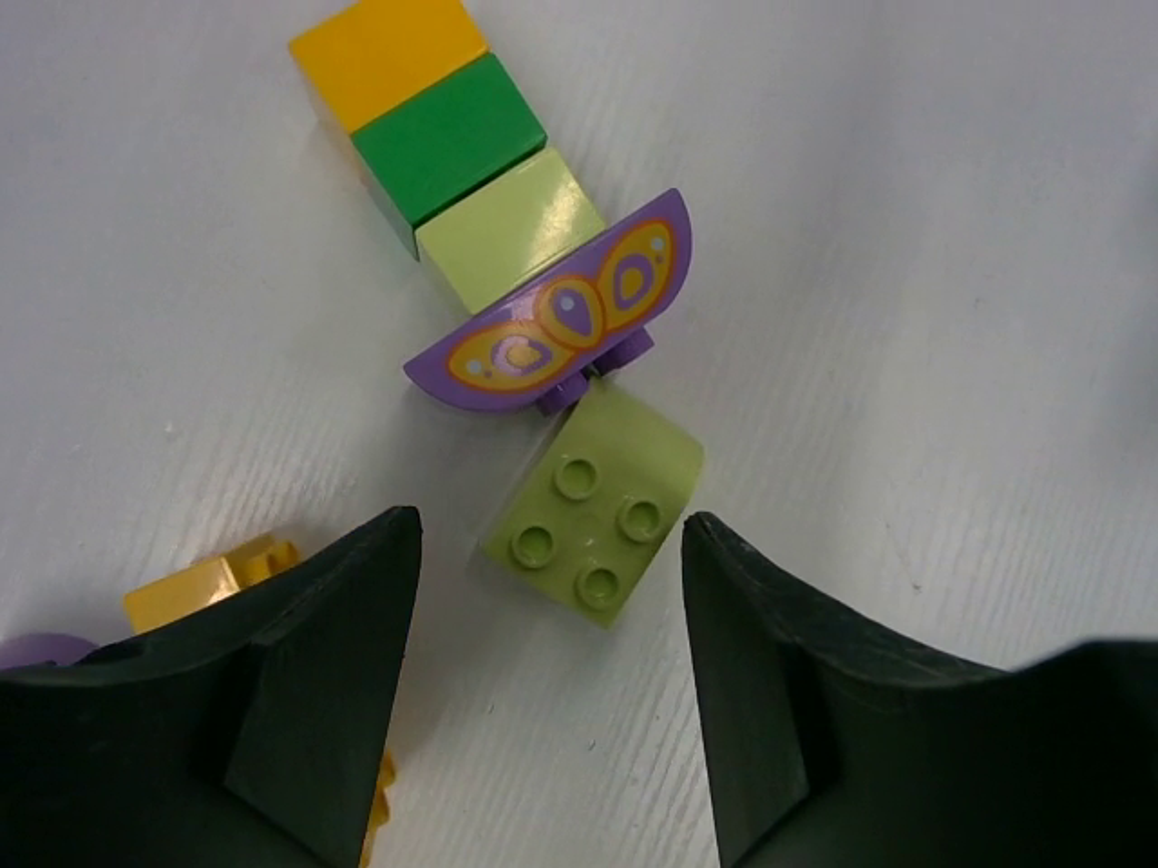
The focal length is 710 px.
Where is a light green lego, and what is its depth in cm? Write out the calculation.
Pixel: (597, 507)
Endpoints: (543, 592), (658, 412)
Apparent size = √((658 - 543)² + (592 - 412)²) = 214 px
Physical size ≈ 4.7 cm
Distance from the camera = focal length × physical size / apparent size = 710 × 4.7 / 214 = 15.6 cm
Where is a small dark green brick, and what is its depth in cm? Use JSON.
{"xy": [467, 127], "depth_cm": 12.7}
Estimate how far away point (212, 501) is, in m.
0.15
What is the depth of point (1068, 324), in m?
0.18
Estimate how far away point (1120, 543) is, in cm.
18.8
